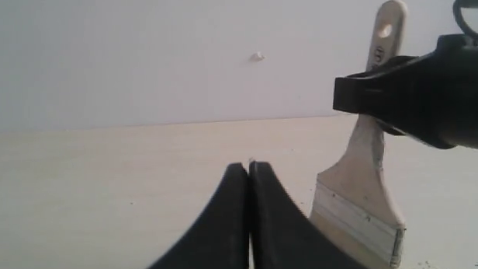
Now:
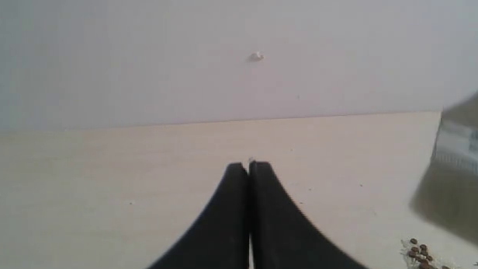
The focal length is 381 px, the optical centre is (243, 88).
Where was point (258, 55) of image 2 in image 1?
[259, 55]
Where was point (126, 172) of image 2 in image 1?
[127, 173]
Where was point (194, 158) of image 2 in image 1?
[194, 159]
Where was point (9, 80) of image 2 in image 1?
[9, 81]
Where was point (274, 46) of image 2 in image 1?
[274, 46]
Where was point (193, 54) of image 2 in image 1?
[193, 54]
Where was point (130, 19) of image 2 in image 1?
[130, 19]
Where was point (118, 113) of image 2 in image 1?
[118, 114]
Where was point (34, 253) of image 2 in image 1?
[34, 254]
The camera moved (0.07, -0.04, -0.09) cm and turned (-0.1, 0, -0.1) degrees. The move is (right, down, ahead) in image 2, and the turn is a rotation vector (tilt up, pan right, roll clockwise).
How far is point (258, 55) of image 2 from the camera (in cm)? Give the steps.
Match in image 1: (259, 55)
Lens distortion: small
Corrected for the turn = (259, 55) rotated by (0.1, 0, 0.1) degrees = (259, 54)
Disparity in x = 259 − 258 = 1 px, too small to triangulate
Depth by eye ≈ 67.7 cm
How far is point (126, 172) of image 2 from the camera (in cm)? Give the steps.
Match in image 1: (127, 173)
Lens distortion: small
Corrected for the turn = (127, 173) rotated by (0.1, 0, 0.1) degrees = (127, 172)
Disparity in x = 127 − 126 = 1 px, too small to triangulate
Depth by eye ≈ 54.8 cm
